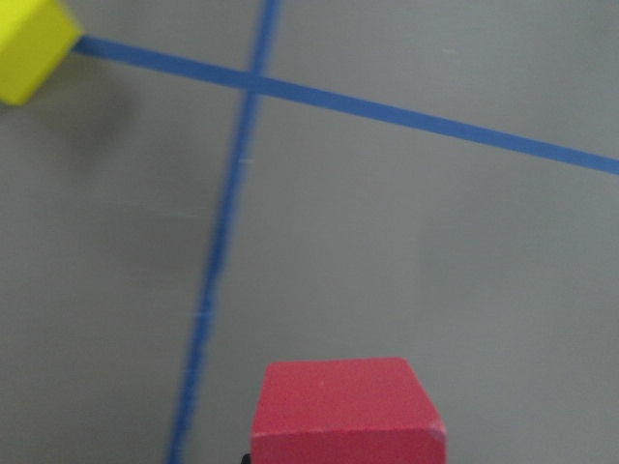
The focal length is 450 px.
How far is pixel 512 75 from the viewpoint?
29.4cm

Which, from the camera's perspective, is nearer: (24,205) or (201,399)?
(24,205)

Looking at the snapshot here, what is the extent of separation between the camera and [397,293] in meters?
0.29

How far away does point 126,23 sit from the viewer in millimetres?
247

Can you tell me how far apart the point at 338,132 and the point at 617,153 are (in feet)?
0.67

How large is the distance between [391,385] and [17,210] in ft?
0.72

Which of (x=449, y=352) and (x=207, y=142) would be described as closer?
(x=207, y=142)

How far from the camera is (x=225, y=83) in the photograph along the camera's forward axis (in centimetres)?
26.0

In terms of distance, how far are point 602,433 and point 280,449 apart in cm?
32.7

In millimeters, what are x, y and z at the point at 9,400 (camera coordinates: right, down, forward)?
(-169, 94, 251)

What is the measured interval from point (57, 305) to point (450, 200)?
0.803ft

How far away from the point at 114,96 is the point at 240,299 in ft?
0.45

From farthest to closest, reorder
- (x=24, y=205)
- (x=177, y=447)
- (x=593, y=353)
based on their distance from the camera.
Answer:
(x=593, y=353) → (x=177, y=447) → (x=24, y=205)

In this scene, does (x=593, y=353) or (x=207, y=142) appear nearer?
(x=207, y=142)

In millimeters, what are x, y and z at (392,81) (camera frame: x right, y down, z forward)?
(51, -95, 279)

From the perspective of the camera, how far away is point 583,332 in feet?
1.05

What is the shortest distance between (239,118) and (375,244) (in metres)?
0.11

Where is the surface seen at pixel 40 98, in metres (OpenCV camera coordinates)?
(-0.146, -0.074, 0.242)

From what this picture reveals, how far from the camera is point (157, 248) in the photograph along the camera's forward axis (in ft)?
0.85

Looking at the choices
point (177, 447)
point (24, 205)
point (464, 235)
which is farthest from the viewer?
point (464, 235)

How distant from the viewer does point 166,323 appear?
0.867 feet

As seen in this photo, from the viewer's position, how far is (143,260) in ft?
0.85

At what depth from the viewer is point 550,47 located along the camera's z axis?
0.978ft
